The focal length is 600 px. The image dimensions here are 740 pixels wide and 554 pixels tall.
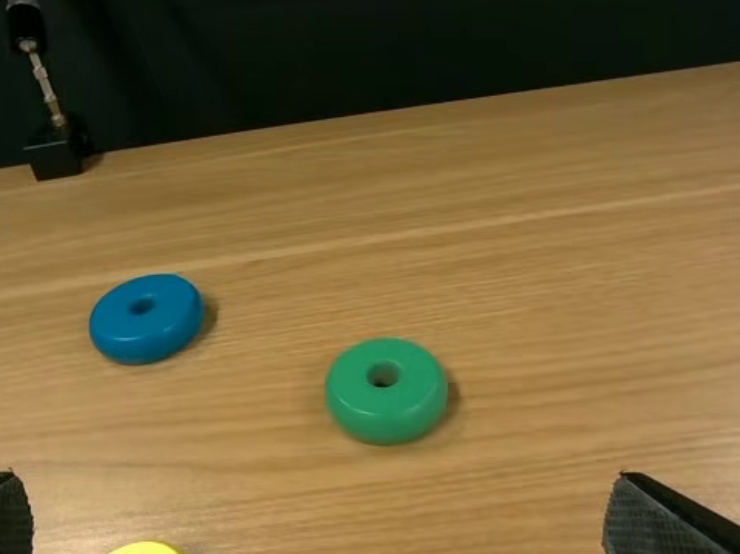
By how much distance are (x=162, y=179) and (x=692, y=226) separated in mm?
413

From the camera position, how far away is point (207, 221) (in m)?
0.457

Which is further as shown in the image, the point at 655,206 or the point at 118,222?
the point at 118,222

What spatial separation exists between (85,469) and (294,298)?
154 mm

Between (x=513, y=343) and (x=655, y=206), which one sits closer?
(x=513, y=343)

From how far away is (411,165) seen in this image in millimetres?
505

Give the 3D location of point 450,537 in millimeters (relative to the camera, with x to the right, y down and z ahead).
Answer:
(32, 104, 239)

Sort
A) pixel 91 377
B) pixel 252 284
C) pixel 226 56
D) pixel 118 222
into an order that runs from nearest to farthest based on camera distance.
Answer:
pixel 91 377 → pixel 252 284 → pixel 118 222 → pixel 226 56

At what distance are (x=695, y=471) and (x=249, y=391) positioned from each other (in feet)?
0.674

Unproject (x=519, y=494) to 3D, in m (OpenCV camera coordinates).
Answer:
(0.062, 0.090, 0.253)

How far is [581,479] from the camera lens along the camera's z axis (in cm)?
25.8

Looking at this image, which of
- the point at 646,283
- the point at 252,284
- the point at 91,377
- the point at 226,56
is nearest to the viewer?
the point at 91,377

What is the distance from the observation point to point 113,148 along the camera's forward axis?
722 mm

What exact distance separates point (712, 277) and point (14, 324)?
16.85 inches

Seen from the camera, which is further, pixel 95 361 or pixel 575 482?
pixel 95 361

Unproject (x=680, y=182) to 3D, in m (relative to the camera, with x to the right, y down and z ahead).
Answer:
(0.220, -0.067, 0.448)

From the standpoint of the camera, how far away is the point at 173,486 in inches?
10.41

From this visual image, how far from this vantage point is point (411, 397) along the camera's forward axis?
273mm

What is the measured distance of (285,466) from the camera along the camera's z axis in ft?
0.887

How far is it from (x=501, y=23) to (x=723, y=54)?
0.809 ft

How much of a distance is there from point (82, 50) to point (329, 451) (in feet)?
1.953

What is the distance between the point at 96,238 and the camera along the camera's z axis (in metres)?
0.451

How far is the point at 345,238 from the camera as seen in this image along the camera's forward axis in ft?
1.387
